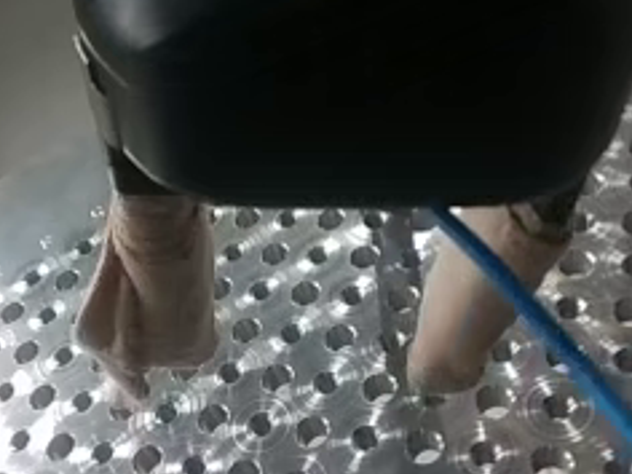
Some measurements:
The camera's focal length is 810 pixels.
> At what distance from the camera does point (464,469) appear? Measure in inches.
Maybe 7.1 in.
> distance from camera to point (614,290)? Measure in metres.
Depth: 0.202 m.
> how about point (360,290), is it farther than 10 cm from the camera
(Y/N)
Y
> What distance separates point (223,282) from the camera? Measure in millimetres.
241 mm or so.
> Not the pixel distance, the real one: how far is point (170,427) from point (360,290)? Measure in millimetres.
My estimate is 63 mm.
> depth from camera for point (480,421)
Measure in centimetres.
I'd estimate 18.7 cm.
